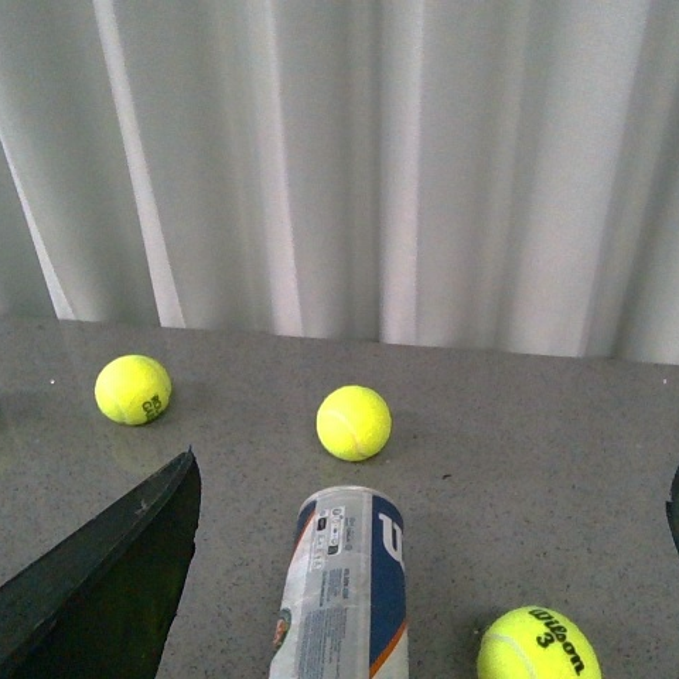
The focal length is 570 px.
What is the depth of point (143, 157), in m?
0.609
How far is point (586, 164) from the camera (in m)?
0.581
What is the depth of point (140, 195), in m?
0.637
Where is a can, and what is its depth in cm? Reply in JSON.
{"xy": [343, 621], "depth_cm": 31.1}
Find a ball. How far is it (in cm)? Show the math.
Position in the image: (352, 416)
Opposite edges: (320, 440), (387, 406)
Size in pixels = √((387 - 320)² + (440 - 406)²) = 75 px
Physical size ≈ 6.9 cm
Distance = focal length × physical size / size in pixels = 570 × 6.9 / 75 = 52.4 cm
